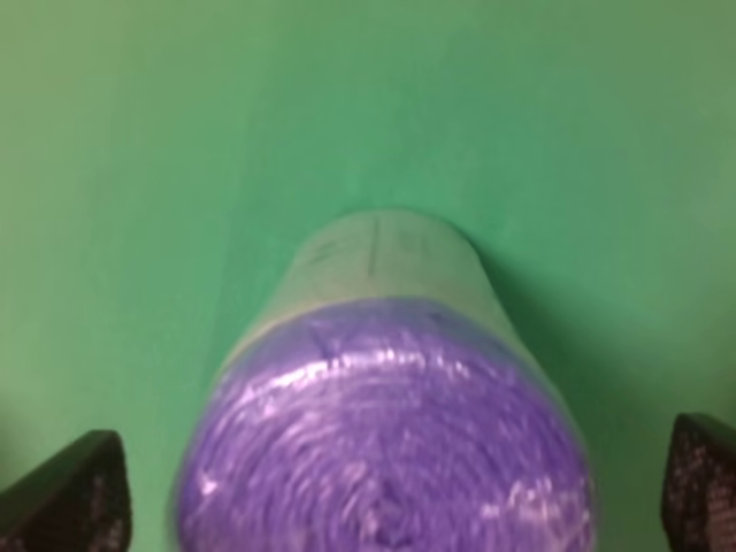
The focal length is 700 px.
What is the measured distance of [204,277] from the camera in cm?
19.6

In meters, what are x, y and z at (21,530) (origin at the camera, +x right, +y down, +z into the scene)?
(-0.043, 0.031, 0.086)

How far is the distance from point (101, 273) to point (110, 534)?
9.9 centimetres

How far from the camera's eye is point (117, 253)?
0.636 ft

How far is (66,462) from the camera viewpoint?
102mm

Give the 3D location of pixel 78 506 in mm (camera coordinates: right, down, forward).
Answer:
(-41, 33, 101)

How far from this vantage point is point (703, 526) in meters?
0.116

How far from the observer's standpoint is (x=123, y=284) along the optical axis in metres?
0.196

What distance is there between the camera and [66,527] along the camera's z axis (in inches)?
3.83

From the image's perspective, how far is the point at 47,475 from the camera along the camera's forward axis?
99mm

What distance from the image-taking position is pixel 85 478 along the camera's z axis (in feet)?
0.335

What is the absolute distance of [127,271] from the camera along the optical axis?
19.5 cm

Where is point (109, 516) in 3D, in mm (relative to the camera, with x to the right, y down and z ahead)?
(-41, 38, 111)
